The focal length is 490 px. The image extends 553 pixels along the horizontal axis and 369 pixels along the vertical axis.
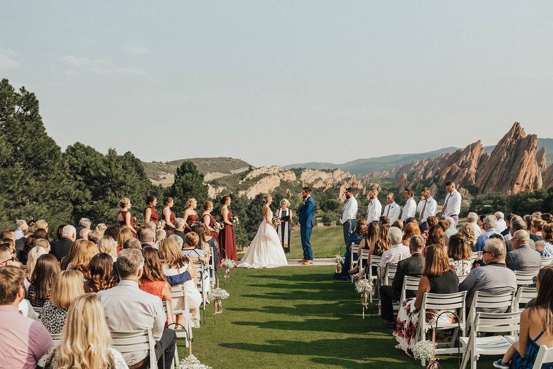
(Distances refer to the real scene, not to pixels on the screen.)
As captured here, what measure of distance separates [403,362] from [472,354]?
137 centimetres

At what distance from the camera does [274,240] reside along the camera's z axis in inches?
617

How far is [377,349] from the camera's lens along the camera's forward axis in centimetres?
754

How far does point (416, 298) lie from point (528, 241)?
2.92 m

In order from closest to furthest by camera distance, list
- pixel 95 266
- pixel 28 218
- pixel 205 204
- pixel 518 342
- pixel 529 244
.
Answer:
1. pixel 518 342
2. pixel 95 266
3. pixel 529 244
4. pixel 205 204
5. pixel 28 218

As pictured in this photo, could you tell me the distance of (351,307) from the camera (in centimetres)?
1016

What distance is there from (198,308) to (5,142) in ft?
121

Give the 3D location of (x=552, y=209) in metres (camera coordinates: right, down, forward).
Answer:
(21.02, 1.91, 37.09)

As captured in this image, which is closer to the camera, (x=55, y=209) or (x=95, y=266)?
(x=95, y=266)

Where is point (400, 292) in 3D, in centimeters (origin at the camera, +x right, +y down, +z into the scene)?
(203, 176, 798)

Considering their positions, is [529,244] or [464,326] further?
[529,244]

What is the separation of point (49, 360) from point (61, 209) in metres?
44.6

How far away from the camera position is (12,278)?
4254 millimetres

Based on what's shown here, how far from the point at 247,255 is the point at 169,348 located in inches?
392

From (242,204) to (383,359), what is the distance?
70.4 m

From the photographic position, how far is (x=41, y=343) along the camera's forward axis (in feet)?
13.5

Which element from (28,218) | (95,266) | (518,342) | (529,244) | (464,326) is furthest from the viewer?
(28,218)

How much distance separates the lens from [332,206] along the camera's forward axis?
76688 mm

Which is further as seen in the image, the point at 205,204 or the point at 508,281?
the point at 205,204

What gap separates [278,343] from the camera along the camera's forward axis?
786cm

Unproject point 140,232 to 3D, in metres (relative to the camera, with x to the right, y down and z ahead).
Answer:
(-2.69, 0.94, 9.61)

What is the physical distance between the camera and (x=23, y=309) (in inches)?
216

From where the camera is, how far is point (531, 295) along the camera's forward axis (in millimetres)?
6883
